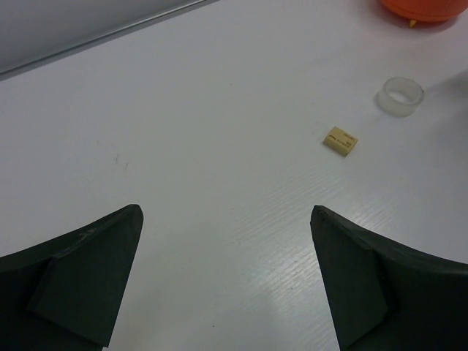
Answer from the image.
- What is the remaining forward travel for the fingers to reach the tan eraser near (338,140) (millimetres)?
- 163mm
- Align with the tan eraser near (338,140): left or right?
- right
